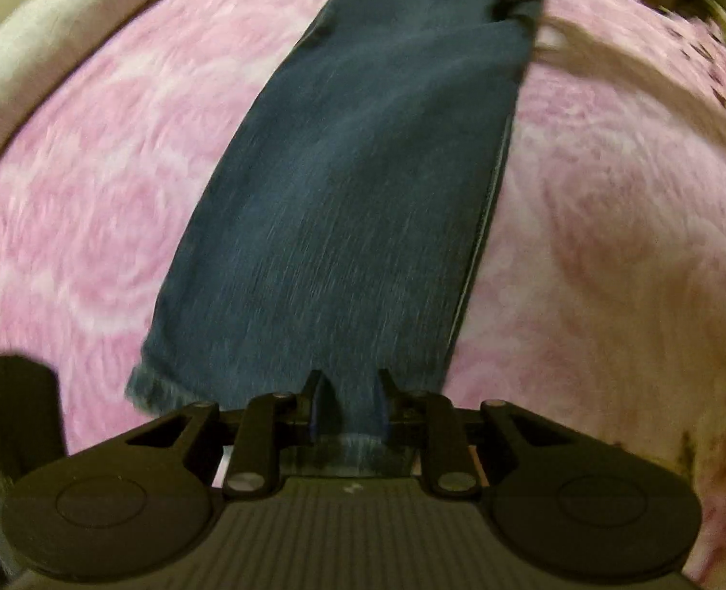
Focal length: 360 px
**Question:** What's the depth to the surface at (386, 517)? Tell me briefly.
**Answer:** The distance between the lens and the surface at (386, 517) is 5.2 centimetres.

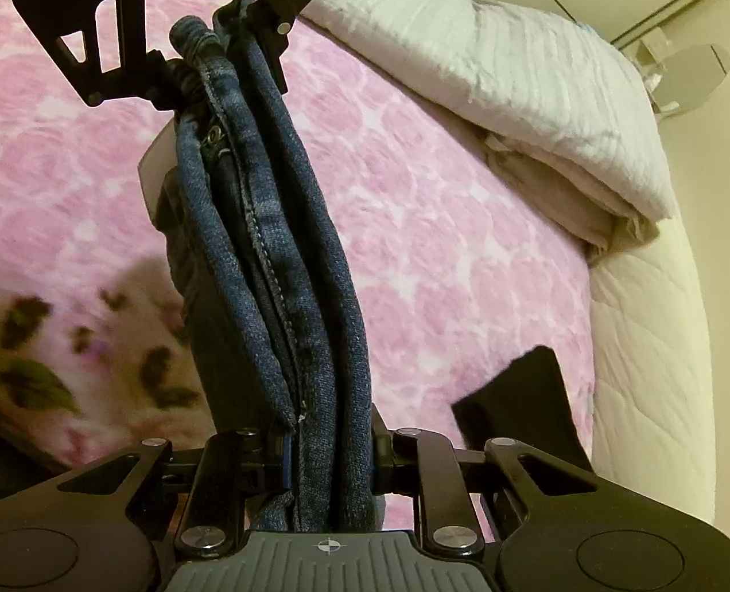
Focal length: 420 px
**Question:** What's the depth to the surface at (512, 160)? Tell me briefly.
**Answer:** The distance between the lens and the surface at (512, 160) is 87.8 centimetres.

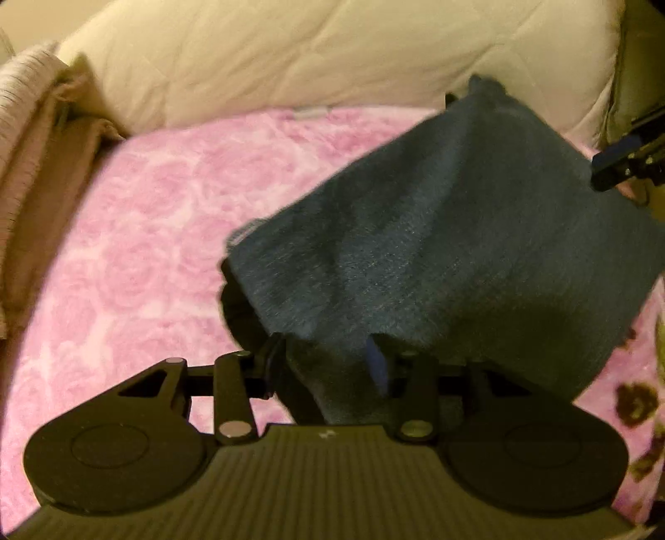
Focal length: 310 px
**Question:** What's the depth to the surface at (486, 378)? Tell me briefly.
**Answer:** The distance between the lens and the surface at (486, 378) is 8.1 centimetres.

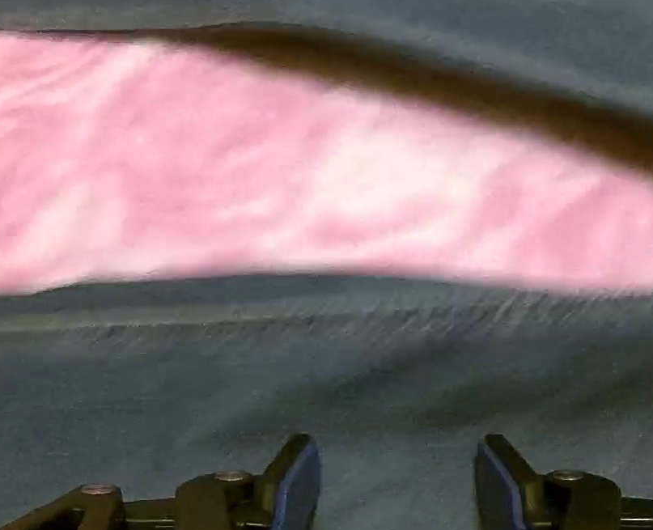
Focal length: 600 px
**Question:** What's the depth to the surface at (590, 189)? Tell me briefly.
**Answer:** The distance between the lens and the surface at (590, 189) is 17.9 centimetres.

